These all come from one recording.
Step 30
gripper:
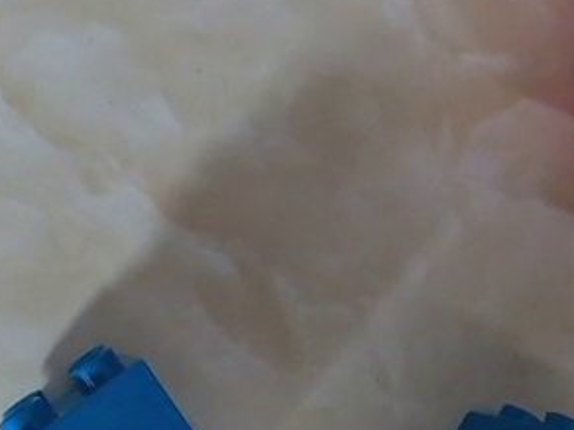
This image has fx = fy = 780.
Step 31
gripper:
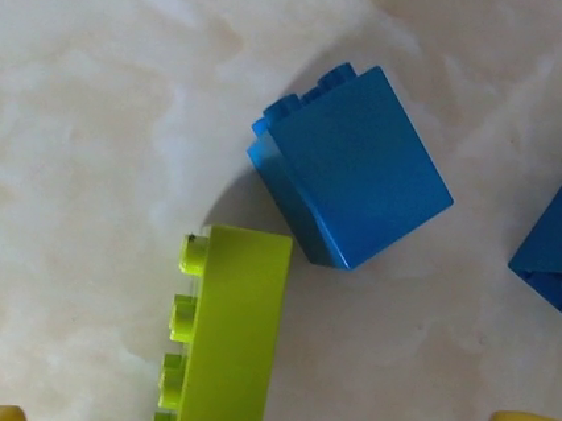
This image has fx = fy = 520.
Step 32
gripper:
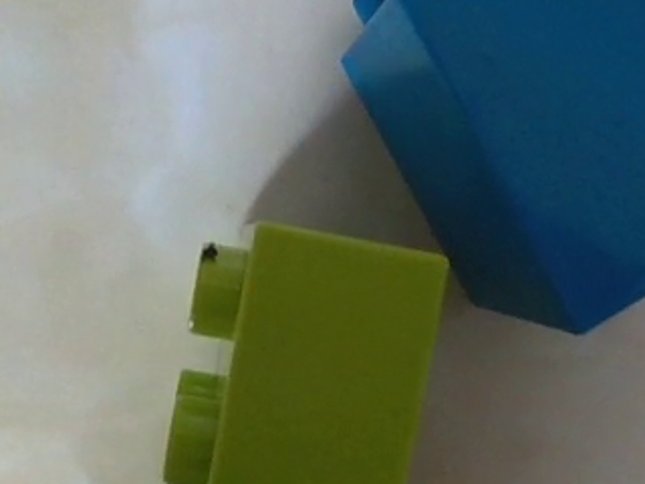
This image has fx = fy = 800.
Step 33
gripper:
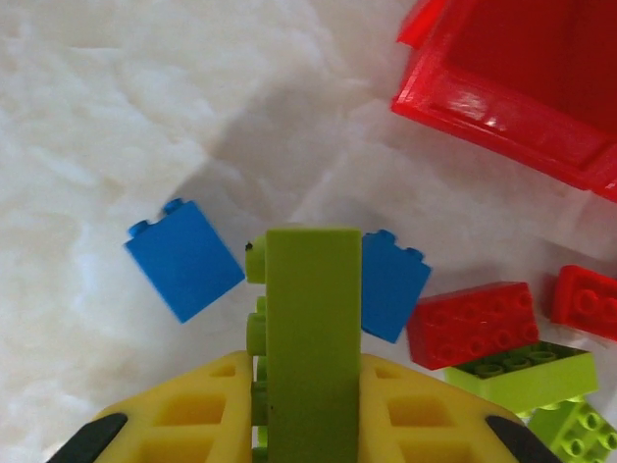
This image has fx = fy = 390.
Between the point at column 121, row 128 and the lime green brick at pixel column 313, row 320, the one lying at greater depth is the point at column 121, row 128.
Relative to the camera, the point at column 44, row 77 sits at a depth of 17.4 cm.
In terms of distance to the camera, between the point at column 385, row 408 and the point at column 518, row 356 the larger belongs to the point at column 518, row 356.
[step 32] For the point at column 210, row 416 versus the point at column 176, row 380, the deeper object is the point at column 176, row 380.
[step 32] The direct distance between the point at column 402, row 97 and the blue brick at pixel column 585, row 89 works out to 2.1 cm.
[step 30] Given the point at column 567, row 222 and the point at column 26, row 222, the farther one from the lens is the point at column 567, row 222.
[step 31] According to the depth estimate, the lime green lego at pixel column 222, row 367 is 11.3 cm from the camera.
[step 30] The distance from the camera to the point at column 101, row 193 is 16.9 cm.
